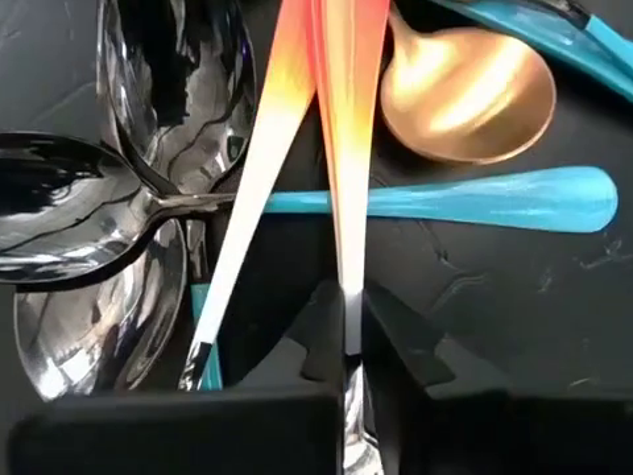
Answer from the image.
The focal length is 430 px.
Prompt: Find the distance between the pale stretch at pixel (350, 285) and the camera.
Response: 9.9 cm

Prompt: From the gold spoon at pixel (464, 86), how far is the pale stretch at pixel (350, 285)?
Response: 6.1 cm

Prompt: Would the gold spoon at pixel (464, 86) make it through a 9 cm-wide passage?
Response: yes

